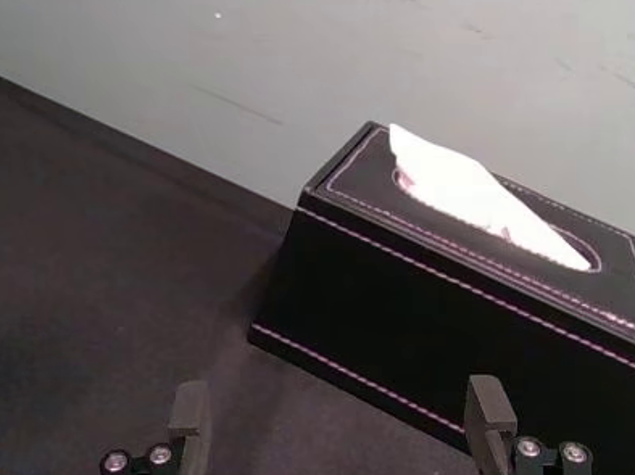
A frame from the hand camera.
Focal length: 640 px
From where this photo was taken, how far away is pixel (527, 429) in centimetres? A rough figure will do. Number only. 30
What's the z-distance of pixel (339, 39) from the camera in centimetres? A rough figure will do. Number only. 66
Compare pixel (382, 371) with pixel (249, 119): which one is closer to the camera? pixel (382, 371)
depth check: pixel (62, 2) vs pixel (53, 161), which is farther pixel (62, 2)
Tell me how far into the scene pixel (134, 251) sits, measured from the camera. Report lengths in centimetres. A rough figure will do. Number only. 36
Now find how far pixel (527, 429) is from pixel (53, 161). Report lengths in centimetres. A rough figure will do. Number only. 33
